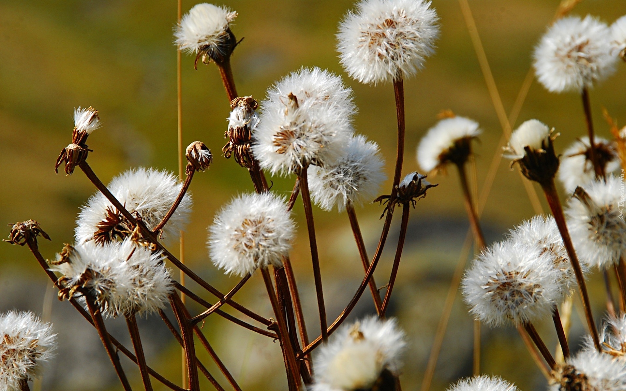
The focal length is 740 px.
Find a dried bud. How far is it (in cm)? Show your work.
Pixel: (241, 131)
Endpoints: (239, 164), (244, 96)
Span in pixels = √((244 − 239)² + (164 − 96)²) = 68 px
True span ≈ 2.0 cm
Depth = focal length × true span ÷ span in pixels = 740 × 2.0 ÷ 68 = 21.8 cm
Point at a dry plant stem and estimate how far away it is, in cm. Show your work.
Pixel: (161, 248)
Endpoints: (79, 166), (266, 325)
Span in pixels = √((266 − 79)² + (325 − 166)²) = 245 px
True span ≈ 6.9 cm
Depth = focal length × true span ÷ span in pixels = 740 × 6.9 ÷ 245 = 20.8 cm
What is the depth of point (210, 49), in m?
0.25
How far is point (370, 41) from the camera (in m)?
0.24
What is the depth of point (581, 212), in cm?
22.2
